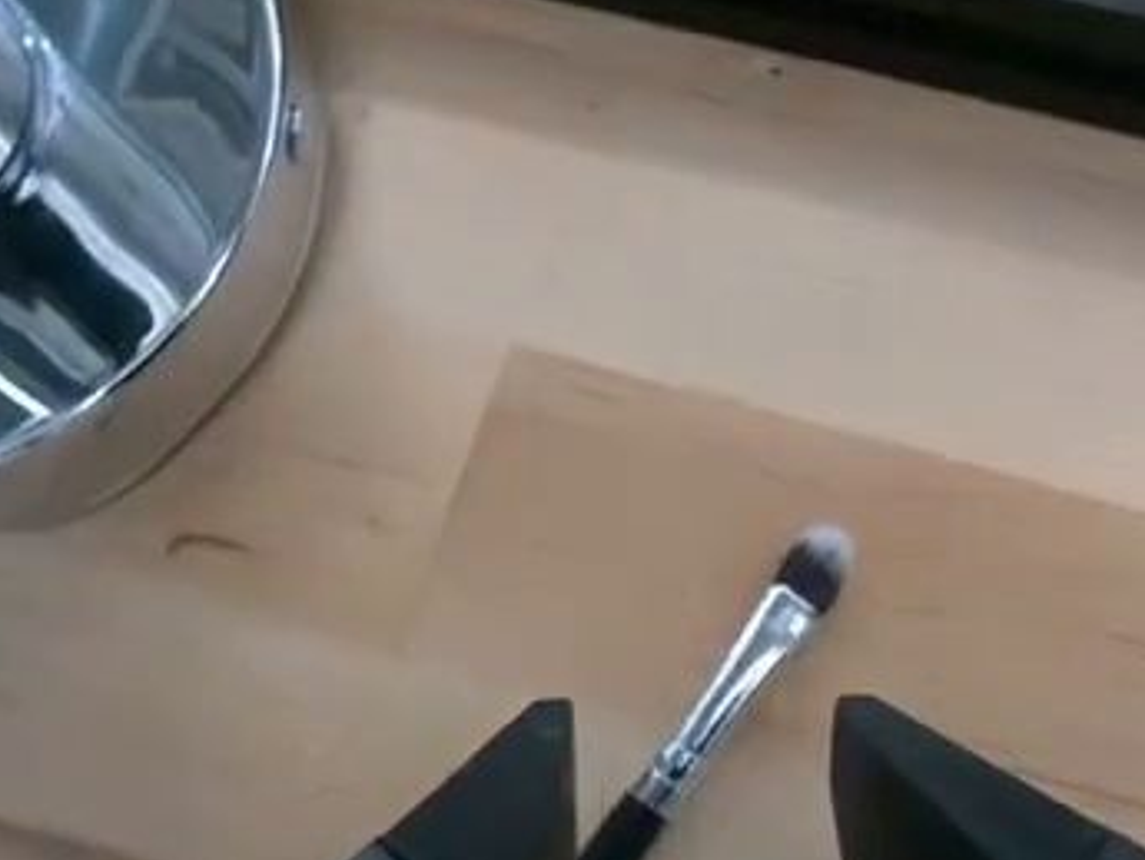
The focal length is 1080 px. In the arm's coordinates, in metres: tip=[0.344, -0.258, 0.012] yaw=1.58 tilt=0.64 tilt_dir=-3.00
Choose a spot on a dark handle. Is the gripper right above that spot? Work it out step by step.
Dark handle: pixel (632, 828)
Going straight down, the gripper lands at: (724, 759)
Error right in the picture: about -0.010 m
Error up in the picture: about -0.008 m
Picture right, in the arm's axes = (cos(yaw), sin(yaw)) = (cos(1.58), sin(1.58)) = (-0.009, 1.000)
Picture up, in the arm's axes = (-sin(yaw), cos(yaw)) = (-1.000, -0.009)
Move = error right * picture right + error up * picture up = -0.010 * (-0.009, 1.000) + (-0.008) * (-1.000, -0.009) = (0.008, -0.010) m
Target = tip + move = (0.344, -0.258) + (0.008, -0.010) = (0.352, -0.268) m
Distance to move = sqrt(0.008^2 + (-0.010)^2) = 0.013 m
Lined up (within 0.02 m)? 0.013 < 0.02, so yes
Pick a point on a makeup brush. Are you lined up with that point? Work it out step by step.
Makeup brush: pixel (814, 566)
Going straight down, the gripper lands at: (724, 759)
Error right in the picture: about 0.010 m
Error up in the picture: about 0.021 m
Picture right, in the arm's axes = (cos(yaw), sin(yaw)) = (cos(1.58), sin(1.58)) = (-0.009, 1.000)
Picture up, in the arm's axes = (-sin(yaw), cos(yaw)) = (-1.000, -0.009)
Move = error right * picture right + error up * picture up = 0.010 * (-0.009, 1.000) + 0.021 * (-1.000, -0.009) = (-0.021, 0.010) m
Target = tip + move = (0.344, -0.258) + (-0.021, 0.010) = (0.323, -0.248) m
Distance to move = sqrt((-0.021)^2 + 0.010^2) = 0.023 m
Lined up (within 0.02 m)? 0.023 >= 0.02, so no
